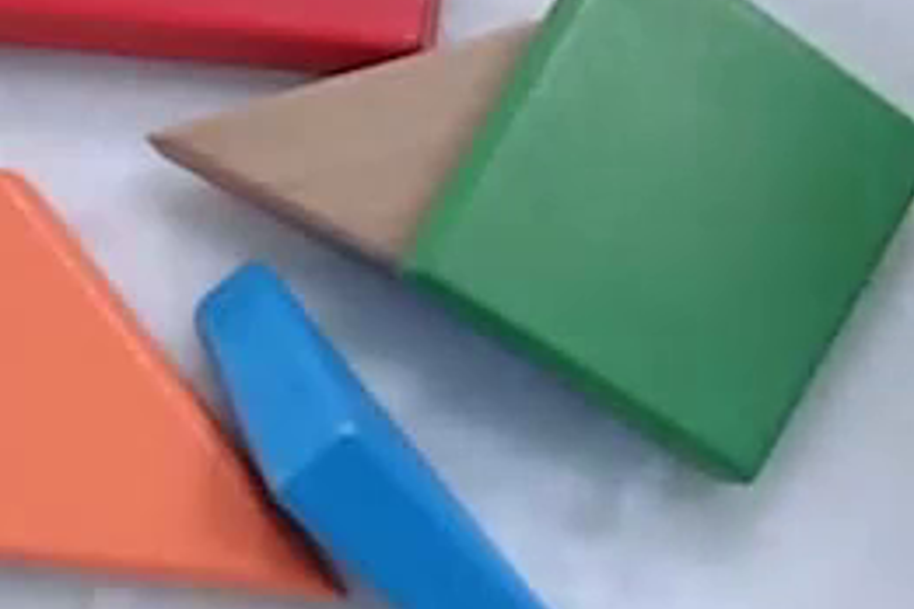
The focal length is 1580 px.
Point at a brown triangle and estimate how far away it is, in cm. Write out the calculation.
Location: (348, 148)
Opposite edges: (343, 76), (398, 264)
Apparent size = √((398 − 343)² + (264 − 76)²) = 196 px
Actual size ≈ 1.8 cm
Depth = focal length × actual size / apparent size = 1580 × 1.8 / 196 = 14.5 cm
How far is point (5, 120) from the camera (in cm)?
15.4
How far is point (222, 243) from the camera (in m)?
0.150
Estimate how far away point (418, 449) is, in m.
0.146
